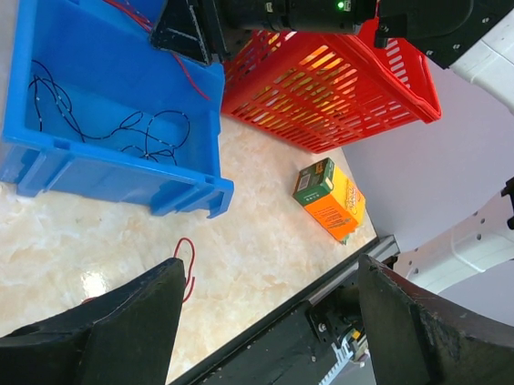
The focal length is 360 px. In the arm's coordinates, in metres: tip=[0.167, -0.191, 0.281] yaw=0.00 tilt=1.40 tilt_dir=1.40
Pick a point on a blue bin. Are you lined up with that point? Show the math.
Blue bin: pixel (99, 58)
Spot straight below the gripper: (66, 332)
Gap right in the image: about -0.049 m (measured parallel to the ground, though from here the point appears right of the landing spot)
Gap up in the image: about 0.261 m
Image right, in the arm's axes = (cos(yaw), sin(yaw)) = (cos(0.00), sin(0.00)) = (1.000, 0.000)
Image up, in the arm's axes = (-sin(yaw), cos(yaw)) = (0.000, 1.000)
Move = gap right * image right + gap up * image up = -0.049 * (1.000, 0.000) + 0.261 * (0.000, 1.000) = (-0.049, 0.261) m
New position = tip + move = (0.167, -0.191) + (-0.049, 0.261) = (0.118, 0.070) m
Length of the move = sqrt((-0.049)^2 + 0.261^2) = 0.266 m
Lined up (within 0.02 m)? 0.266 >= 0.02, so no
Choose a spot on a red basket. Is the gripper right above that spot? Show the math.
Red basket: pixel (322, 93)
Spot straight below the gripper: (66, 332)
Gap right in the image: about 0.217 m
Gap up in the image: about 0.337 m
Image right, in the arm's axes = (cos(yaw), sin(yaw)) = (cos(0.00), sin(0.00)) = (1.000, 0.000)
Image up, in the arm's axes = (-sin(yaw), cos(yaw)) = (0.000, 1.000)
Move = gap right * image right + gap up * image up = 0.217 * (1.000, 0.000) + 0.337 * (0.000, 1.000) = (0.217, 0.337) m
New position = tip + move = (0.167, -0.191) + (0.217, 0.337) = (0.384, 0.146) m
Length of the move = sqrt(0.217^2 + 0.337^2) = 0.401 m
Lined up (within 0.02 m)? 0.401 >= 0.02, so no
